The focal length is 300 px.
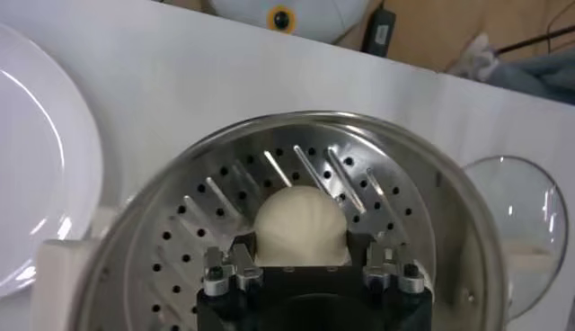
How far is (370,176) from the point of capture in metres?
0.266

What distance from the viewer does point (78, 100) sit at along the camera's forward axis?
319 millimetres

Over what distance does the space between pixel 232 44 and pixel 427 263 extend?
0.333m

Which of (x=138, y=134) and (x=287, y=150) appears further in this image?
(x=138, y=134)

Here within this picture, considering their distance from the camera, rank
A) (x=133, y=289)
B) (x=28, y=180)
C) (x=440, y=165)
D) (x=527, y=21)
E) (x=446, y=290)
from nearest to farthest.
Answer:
(x=440, y=165), (x=133, y=289), (x=446, y=290), (x=28, y=180), (x=527, y=21)

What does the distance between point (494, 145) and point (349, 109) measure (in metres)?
0.249

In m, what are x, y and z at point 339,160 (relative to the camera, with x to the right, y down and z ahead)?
(0.043, -0.009, 0.258)

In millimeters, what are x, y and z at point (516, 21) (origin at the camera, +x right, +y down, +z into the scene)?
(977, -646, 1264)

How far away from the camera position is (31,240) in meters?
0.340

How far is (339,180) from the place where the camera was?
0.261 m

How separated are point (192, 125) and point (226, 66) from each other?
0.086 meters

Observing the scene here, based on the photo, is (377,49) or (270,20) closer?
(270,20)

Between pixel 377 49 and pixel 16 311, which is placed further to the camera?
pixel 377 49

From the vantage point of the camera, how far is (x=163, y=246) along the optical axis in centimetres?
24.0

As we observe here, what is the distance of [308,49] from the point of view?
38.8cm

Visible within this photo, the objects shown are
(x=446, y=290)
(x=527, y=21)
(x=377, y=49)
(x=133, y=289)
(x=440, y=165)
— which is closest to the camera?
(x=440, y=165)

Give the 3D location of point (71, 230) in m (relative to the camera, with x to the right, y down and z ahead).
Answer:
(-0.251, 0.069, 0.337)

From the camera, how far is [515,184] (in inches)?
18.68

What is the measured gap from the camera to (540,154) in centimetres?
47.9

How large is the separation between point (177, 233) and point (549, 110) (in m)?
0.583

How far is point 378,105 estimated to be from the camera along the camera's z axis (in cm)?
41.8

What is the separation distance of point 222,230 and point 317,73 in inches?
9.86
